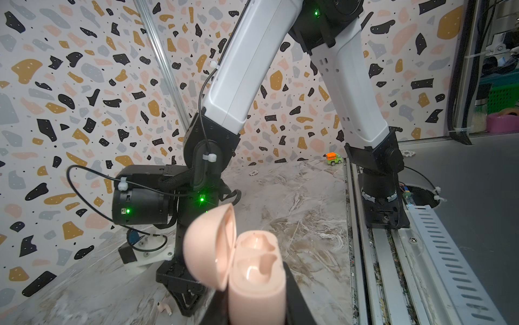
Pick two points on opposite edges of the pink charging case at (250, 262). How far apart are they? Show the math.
Actual size ≈ 3.0 cm
Edge pixels: (217, 289), (277, 241)
Size in the image = √((277 − 217)² + (289 − 241)²) = 77 px
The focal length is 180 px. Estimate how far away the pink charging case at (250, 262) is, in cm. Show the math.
Distance from the camera = focal length × actual size ÷ size in the image = 180 × 3.0 ÷ 77 = 7.0 cm
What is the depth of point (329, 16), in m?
0.234
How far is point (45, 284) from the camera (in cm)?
48.4
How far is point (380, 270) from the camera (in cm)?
28.6
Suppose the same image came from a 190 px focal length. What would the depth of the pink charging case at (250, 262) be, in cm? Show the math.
Distance from the camera = focal length × actual size ÷ size in the image = 190 × 3.0 ÷ 77 = 7.4 cm
